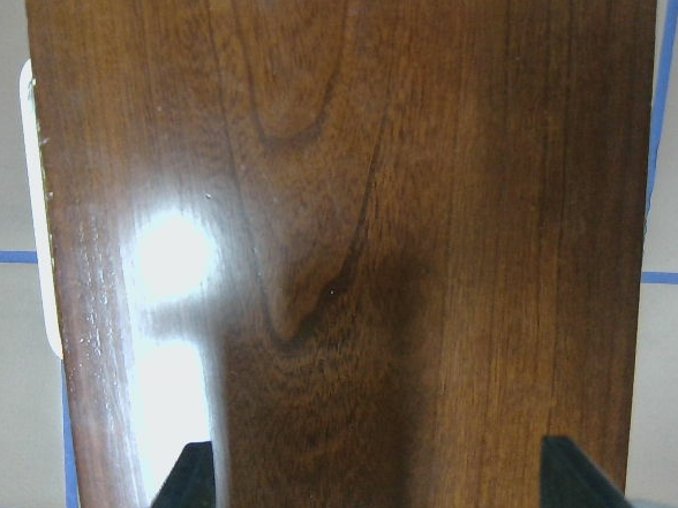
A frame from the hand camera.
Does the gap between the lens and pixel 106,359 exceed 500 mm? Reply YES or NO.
NO
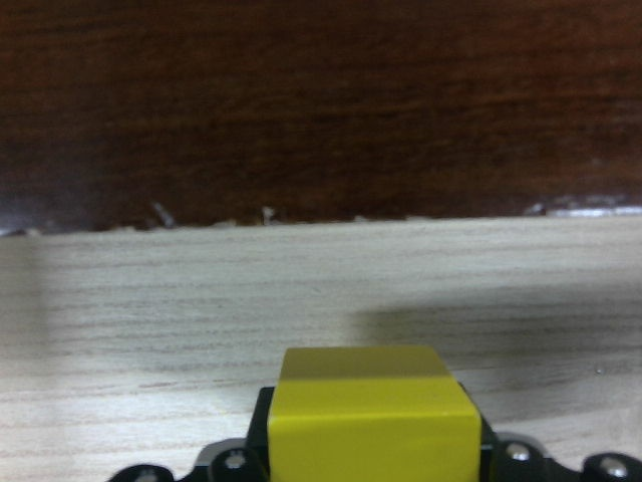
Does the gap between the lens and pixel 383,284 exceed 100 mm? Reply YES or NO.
YES
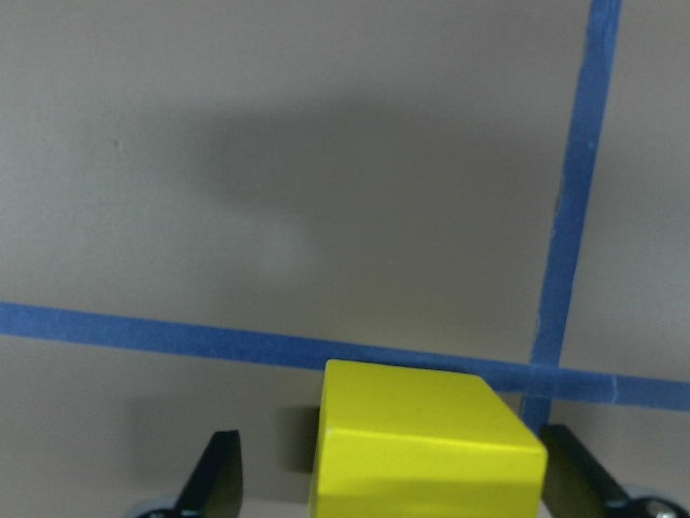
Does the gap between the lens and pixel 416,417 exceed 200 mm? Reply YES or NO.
NO
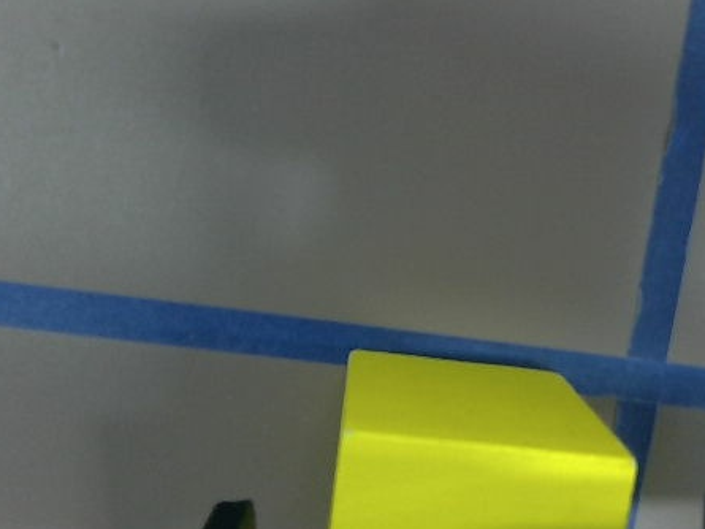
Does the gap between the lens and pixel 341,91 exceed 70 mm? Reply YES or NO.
YES
